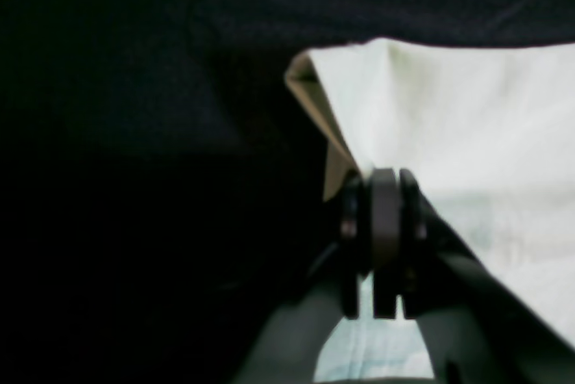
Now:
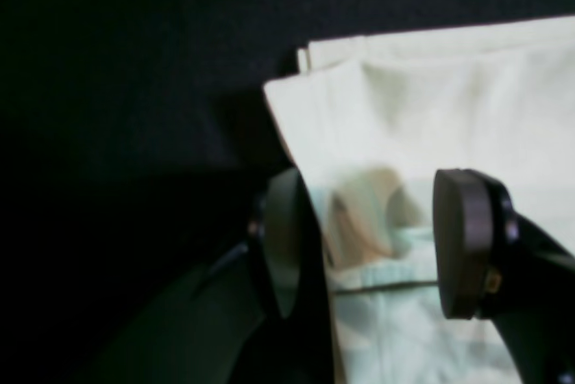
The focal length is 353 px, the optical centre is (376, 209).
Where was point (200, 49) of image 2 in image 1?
[216, 123]
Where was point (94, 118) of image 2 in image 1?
[63, 171]
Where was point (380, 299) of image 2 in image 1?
out of view
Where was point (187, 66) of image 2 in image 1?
[196, 138]
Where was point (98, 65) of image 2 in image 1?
[81, 114]
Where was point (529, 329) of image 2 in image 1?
on the gripper
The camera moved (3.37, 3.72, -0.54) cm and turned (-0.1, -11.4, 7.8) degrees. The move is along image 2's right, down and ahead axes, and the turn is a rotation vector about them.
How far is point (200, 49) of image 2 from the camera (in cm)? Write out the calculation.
Same point in image 1: (216, 123)
Lens distortion: small
Without the rotation = (216, 123) rotated by (0.1, 11.4, -7.8) degrees = (285, 145)
Shift in y = 145 − 49 = 96 px
Pixels from centre = 145 − 209 = -64 px
Depth = (focal length × move down − pixels from centre × move ahead) / shift = (353 × 3.72 − (-64) × (-0.54)) / 96 = (1313.16 − 34.56) / 96 = 1278.6 / 96 = 13.3 cm
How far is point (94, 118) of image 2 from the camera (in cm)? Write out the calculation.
Same point in image 1: (63, 171)
Lens distortion: small
Without the rotation = (63, 171) rotated by (0.1, 11.4, -7.8) degrees = (169, 208)
Shift in y = 208 − 118 = 90 px
Pixels from centre = 208 − 209 = -1 px
Depth = (focal length × move down − pixels from centre × move ahead) / shift = (353 × 3.72 − (-1) × (-0.54)) / 90 = (1313.16 − 0.54) / 90 = 1312.62 / 90 = 14.6 cm
